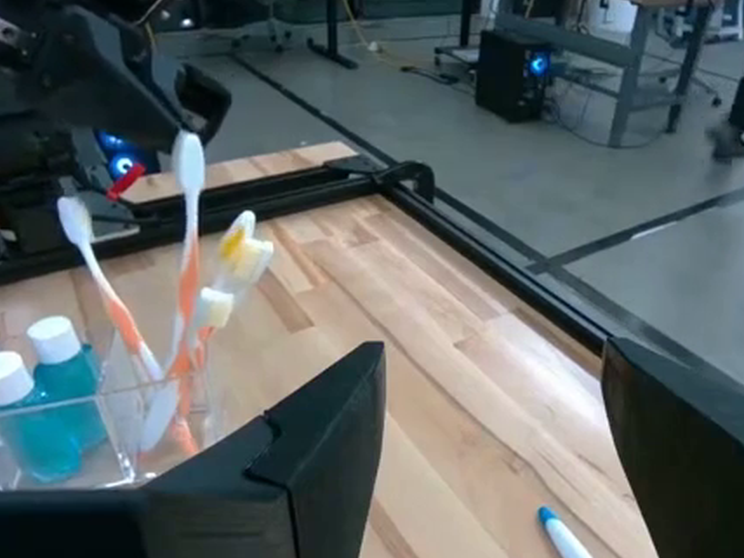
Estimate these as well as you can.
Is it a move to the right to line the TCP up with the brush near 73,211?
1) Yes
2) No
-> 2) No
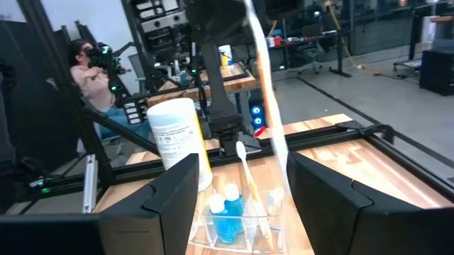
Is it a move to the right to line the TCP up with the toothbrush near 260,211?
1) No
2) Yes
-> 2) Yes
